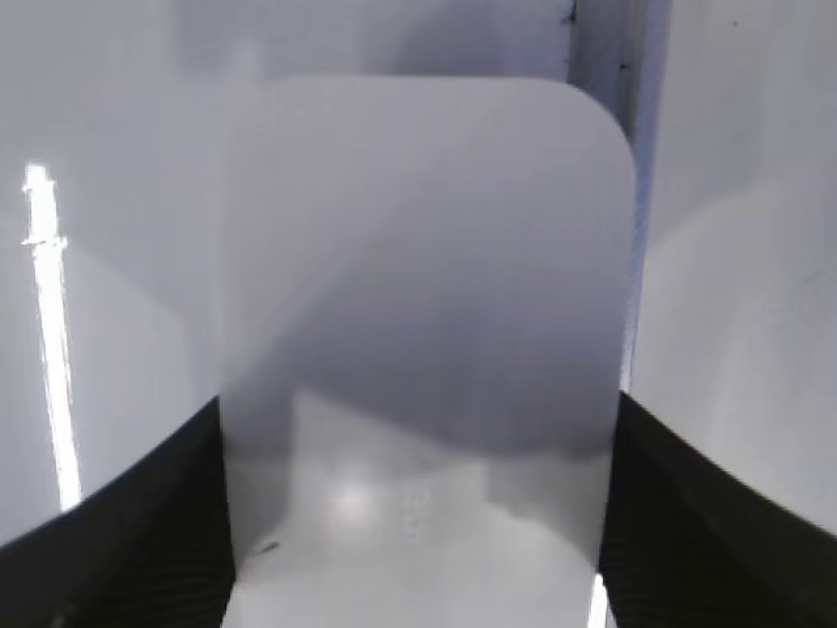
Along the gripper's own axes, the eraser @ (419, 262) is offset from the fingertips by 0.1 centimeters to the right, 3.8 centimeters up and 1.1 centimeters back.
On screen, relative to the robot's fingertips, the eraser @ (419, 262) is higher.
